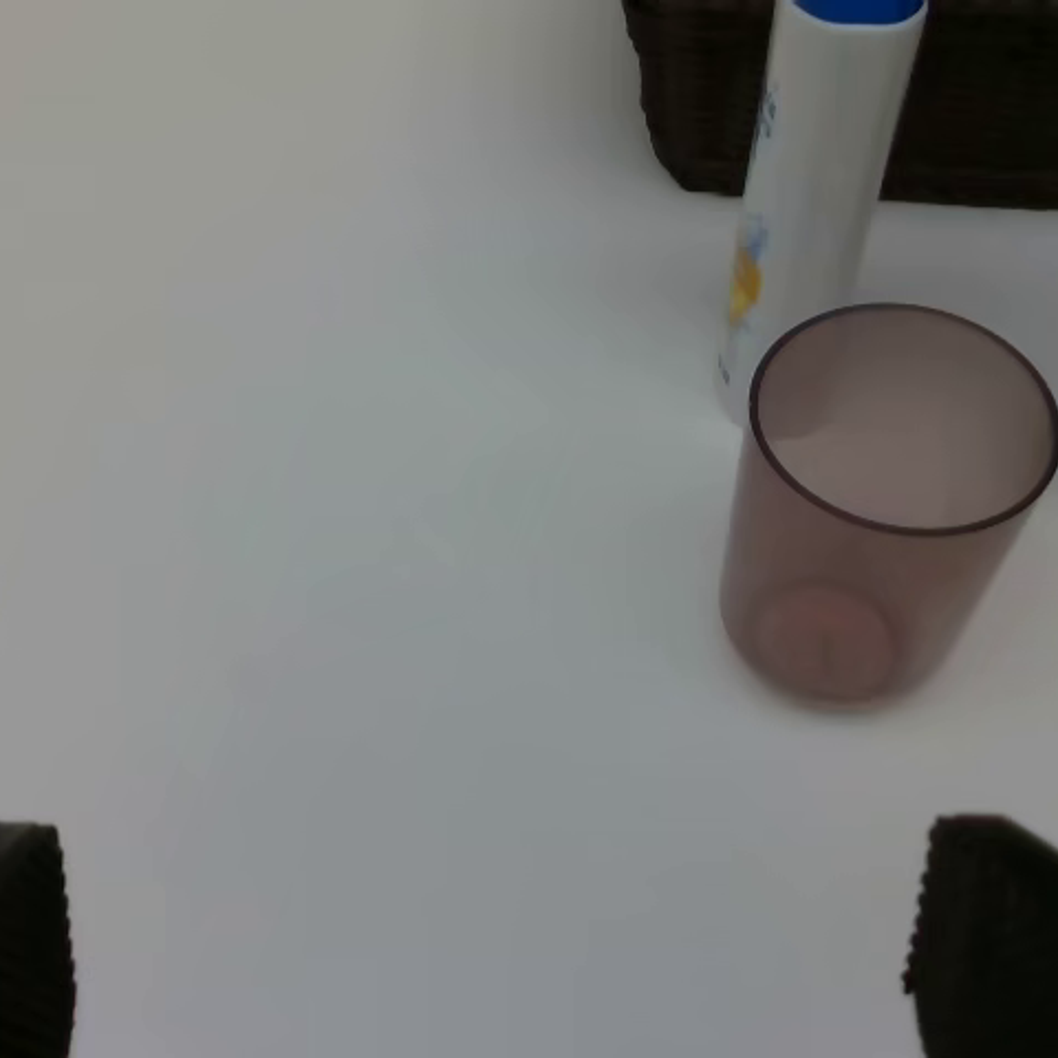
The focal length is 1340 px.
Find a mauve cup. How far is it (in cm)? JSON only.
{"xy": [889, 505], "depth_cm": 37.7}
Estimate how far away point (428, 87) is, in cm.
55.6
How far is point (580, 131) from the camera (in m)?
0.536
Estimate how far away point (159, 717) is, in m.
0.390
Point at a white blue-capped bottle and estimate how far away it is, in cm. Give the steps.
Position in the image: (823, 175)
Endpoints: (743, 196), (869, 219)
Apparent size = sqrt((869 - 743)^2 + (219 - 196)^2) = 128 px
Real size ≈ 3.7 cm
Distance from the camera = focal length * real size / apparent size = 1340 * 3.7 / 128 = 38.7 cm
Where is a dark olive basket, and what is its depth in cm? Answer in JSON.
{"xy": [977, 109], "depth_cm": 46.1}
